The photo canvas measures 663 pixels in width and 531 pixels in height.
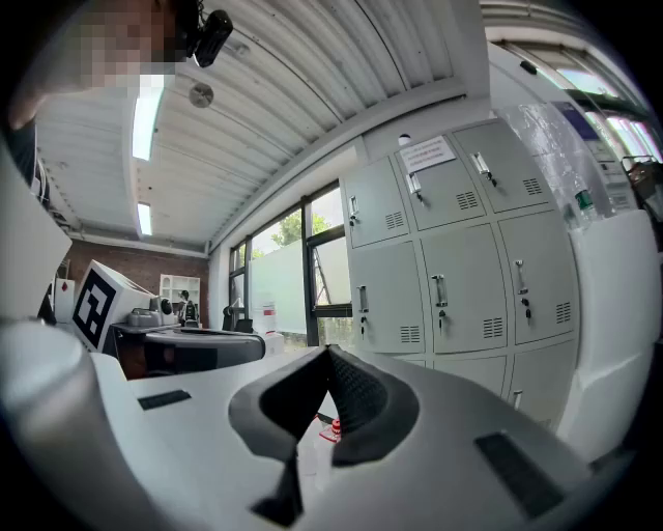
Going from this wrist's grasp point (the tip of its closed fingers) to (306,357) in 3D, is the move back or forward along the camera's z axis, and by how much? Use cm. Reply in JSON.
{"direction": "back", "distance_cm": 2.2}

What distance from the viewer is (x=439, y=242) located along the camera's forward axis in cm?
49.1

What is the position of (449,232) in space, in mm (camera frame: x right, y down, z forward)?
(420, -126, 472)

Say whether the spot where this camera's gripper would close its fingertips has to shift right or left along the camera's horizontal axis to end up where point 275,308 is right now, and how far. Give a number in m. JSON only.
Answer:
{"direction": "left", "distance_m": 0.575}

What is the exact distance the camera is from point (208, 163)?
1.478 m

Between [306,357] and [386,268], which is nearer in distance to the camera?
[306,357]

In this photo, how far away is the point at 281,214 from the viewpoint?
237.4 centimetres

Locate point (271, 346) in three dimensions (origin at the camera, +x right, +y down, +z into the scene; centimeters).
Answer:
(-57.7, 77.1, 139.6)

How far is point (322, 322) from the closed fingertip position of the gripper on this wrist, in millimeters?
1784

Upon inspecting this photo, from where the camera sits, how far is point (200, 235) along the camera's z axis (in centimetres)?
320.8

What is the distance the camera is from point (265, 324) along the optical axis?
1.448 m

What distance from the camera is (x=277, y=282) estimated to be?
224.3 cm

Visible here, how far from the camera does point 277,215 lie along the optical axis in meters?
2.421

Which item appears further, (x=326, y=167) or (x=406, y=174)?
(x=326, y=167)

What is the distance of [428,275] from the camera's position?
0.504 metres

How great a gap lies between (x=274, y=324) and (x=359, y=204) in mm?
1385

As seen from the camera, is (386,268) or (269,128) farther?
(269,128)

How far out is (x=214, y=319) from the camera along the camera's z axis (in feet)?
10.288

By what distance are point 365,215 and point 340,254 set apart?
1009 mm

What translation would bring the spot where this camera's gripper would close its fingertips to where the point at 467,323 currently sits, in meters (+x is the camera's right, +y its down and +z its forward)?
(0.457, 0.126, 0.296)

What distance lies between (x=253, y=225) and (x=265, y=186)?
0.883 metres

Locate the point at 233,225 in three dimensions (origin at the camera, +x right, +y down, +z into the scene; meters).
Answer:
(-1.889, -0.835, 2.713)

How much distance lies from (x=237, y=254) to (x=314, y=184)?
253.9cm

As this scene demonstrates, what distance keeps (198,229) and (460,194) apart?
4.354 metres

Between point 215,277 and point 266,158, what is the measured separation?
295.1 cm

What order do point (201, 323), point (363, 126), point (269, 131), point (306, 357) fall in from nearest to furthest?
point (306, 357) → point (363, 126) → point (269, 131) → point (201, 323)

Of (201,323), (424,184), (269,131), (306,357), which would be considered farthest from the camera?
(201,323)
